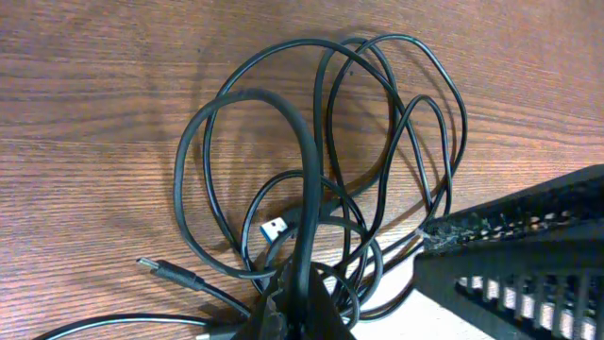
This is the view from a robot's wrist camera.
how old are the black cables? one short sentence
Can't tell the cables' age from a photo.
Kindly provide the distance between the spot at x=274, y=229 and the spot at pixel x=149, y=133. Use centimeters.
7.9 centimeters
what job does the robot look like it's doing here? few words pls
Probably picking up or untangling cables
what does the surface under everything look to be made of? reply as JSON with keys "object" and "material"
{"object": "surface", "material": "wood or wood-look laminate"}
